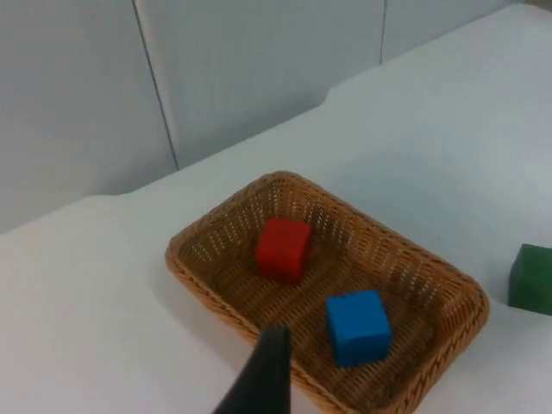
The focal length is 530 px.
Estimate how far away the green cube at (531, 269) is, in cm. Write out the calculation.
True size ≈ 6.7 cm
Opposite edges: (529, 309), (533, 246)
Apparent size = √((533 - 529)² + (309 - 246)²) = 63 px
Depth = focal length · true size / apparent size = 530 · 6.7 / 63 = 56.4 cm
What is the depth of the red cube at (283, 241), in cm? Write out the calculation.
True size ≈ 6.7 cm
Opposite edges: (275, 279), (289, 220)
Apparent size = √((289 - 275)² + (279 - 220)²) = 61 px
Depth = focal length · true size / apparent size = 530 · 6.7 / 61 = 58.2 cm
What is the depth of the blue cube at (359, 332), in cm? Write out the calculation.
True size ≈ 6.8 cm
Opposite edges: (351, 293), (366, 362)
Apparent size = √((366 - 351)² + (362 - 293)²) = 71 px
Depth = focal length · true size / apparent size = 530 · 6.8 / 71 = 50.8 cm
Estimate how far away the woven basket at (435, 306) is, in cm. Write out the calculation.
True size ≈ 29.0 cm
Opposite edges: (225, 201), (437, 378)
Apparent size = √((437 - 225)² + (378 - 201)²) = 276 px
Depth = focal length · true size / apparent size = 530 · 29.0 / 276 = 55.7 cm
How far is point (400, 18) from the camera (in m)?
0.89
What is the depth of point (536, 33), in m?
0.97
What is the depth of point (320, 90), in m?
0.88
